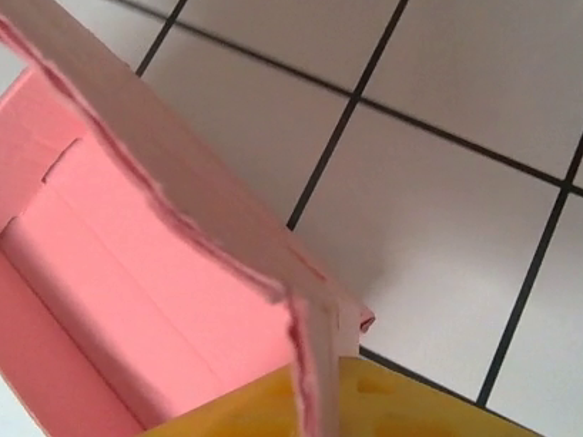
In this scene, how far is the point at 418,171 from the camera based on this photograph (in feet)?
0.800

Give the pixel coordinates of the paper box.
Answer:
(314, 383)

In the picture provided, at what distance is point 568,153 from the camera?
0.238 meters

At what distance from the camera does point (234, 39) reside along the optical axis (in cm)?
26.7

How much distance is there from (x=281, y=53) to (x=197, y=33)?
0.043 m

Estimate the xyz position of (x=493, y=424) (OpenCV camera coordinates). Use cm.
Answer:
(2.5, 2.5, 6.9)

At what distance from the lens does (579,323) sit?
0.734 feet

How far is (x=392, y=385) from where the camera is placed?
0.081 metres

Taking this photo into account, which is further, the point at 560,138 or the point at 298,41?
the point at 298,41

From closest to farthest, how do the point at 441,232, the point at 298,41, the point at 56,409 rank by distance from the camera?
the point at 56,409 < the point at 441,232 < the point at 298,41

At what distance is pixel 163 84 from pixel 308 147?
7.7cm

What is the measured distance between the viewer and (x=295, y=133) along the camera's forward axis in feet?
0.833

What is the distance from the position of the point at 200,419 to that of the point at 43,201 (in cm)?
20.6

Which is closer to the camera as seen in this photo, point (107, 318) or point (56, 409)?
point (56, 409)

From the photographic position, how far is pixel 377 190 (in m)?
0.244

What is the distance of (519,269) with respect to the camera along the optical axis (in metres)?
0.231

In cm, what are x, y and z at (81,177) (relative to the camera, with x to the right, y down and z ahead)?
(-9.1, -1.8, 24.7)

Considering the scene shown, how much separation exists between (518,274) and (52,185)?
204 mm
